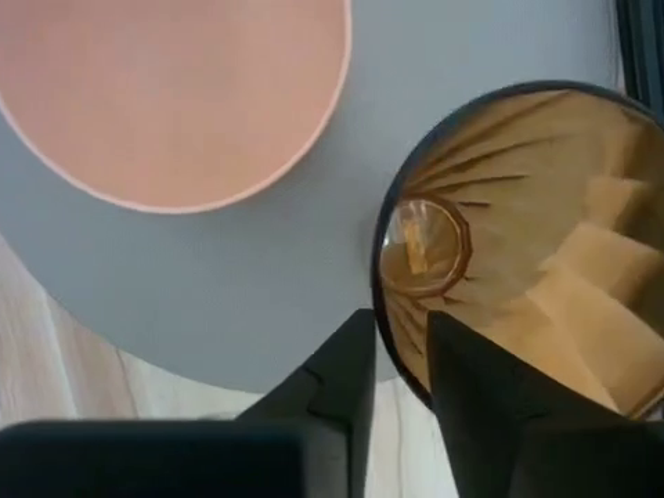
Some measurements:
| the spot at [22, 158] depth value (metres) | 0.27 |
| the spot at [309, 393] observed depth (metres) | 0.06 |
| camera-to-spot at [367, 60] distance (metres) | 0.35 |
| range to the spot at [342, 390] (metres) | 0.07 |
